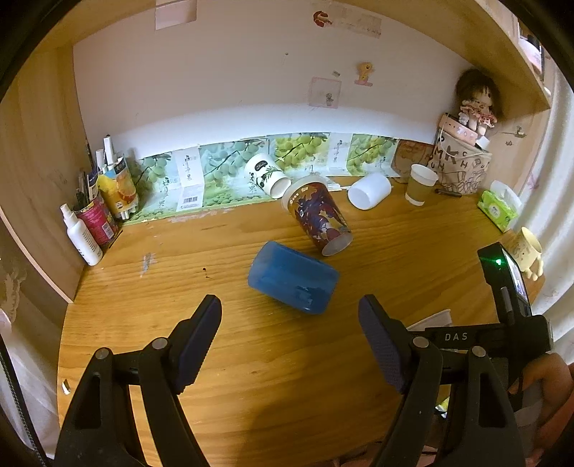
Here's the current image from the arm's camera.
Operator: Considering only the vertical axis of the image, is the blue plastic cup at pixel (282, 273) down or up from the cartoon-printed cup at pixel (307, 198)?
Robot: down
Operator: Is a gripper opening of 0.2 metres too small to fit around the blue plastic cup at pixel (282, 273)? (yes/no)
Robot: no
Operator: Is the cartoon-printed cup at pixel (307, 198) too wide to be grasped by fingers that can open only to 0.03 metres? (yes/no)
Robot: yes
